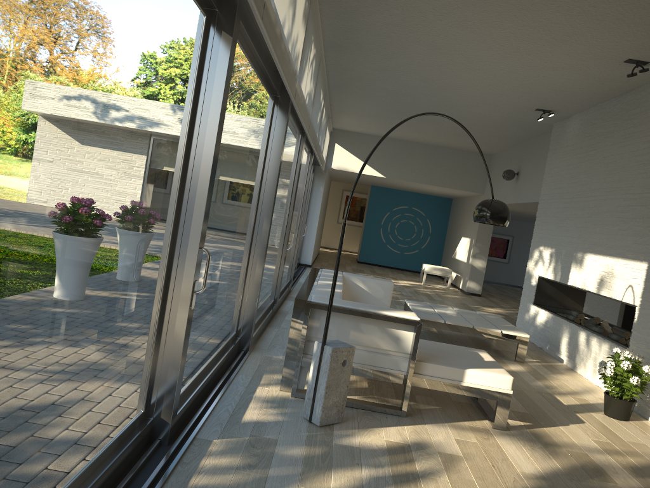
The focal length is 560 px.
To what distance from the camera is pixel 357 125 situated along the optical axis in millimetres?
11211

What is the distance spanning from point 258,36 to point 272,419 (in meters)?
2.24

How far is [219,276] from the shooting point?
3.55 meters

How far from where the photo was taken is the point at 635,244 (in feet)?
17.5

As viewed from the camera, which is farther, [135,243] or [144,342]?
[144,342]

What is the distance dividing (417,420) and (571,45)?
351cm

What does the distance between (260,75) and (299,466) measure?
2.42m

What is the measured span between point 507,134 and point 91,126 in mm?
8767

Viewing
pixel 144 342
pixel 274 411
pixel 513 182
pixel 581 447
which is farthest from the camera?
pixel 513 182

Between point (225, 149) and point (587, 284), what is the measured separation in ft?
15.5

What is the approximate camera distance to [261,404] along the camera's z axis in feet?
11.5

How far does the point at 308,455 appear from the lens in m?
2.89

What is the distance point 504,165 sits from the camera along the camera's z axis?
1093cm

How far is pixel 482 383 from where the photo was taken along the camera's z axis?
3.78m

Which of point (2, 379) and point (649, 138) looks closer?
point (2, 379)

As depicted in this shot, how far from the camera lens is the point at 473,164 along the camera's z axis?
477 inches

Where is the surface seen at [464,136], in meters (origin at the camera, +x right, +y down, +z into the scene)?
(2.59, -1.85, 10.42)

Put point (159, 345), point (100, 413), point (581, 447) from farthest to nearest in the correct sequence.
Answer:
point (581, 447) → point (159, 345) → point (100, 413)

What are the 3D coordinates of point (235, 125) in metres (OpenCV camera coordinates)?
(-0.52, -0.64, 3.26)

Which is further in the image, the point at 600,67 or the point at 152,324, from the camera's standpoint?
the point at 600,67

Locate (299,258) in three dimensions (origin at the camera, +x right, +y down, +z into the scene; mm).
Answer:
(-547, 470, 12291)

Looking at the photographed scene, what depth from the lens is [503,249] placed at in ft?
54.6

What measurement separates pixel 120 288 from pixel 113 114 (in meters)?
0.69
